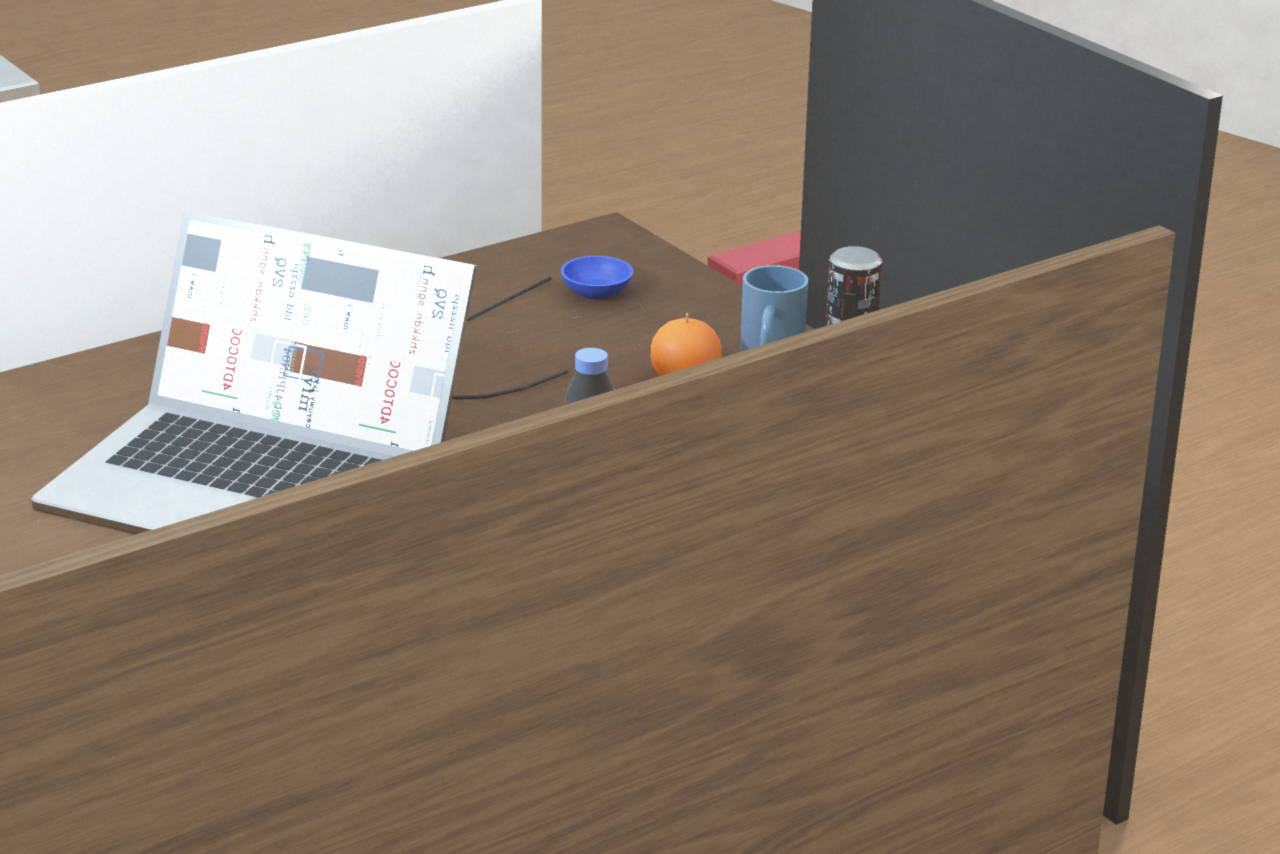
(1) How far back from the lens is the bowl @ (596, 276)? Reply in plain English.
Solution: The distance between the lens and the bowl @ (596, 276) is 2.88m.
(2) The laptop @ (275, 374) or the spot at pixel (493, 610), which one's closer? Reply in plain English.
Solution: Comparing the spot at pixel (493, 610) with the laptop @ (275, 374), the nearer to the camera is the spot at pixel (493, 610).
(3) Work out how far the mug @ (772, 305) is from the camera's viewpoint. Reply in plain English.
Solution: The mug @ (772, 305) lies at roughly 2.63m from the camera.
(4) dist the mug @ (772, 305) to the laptop @ (275, 374)? Reply in plain English.
Solution: Going straight from the mug @ (772, 305) to the laptop @ (275, 374) covers 0.51m.
(5) Report the depth value at the spot at pixel (343, 399). Reply in plain English.
Solution: The depth of the spot at pixel (343, 399) is 2.52m.
(6) From where this photo was taken, how far away is the spot at pixel (351, 230)? Reply in plain English.
Solution: Measured from the camera, the spot at pixel (351, 230) is 3.07m away.
(7) Camera-to-spot at pixel (728, 71) range? Reply in plain English.
Solution: The spot at pixel (728, 71) is at a depth of 5.27m.
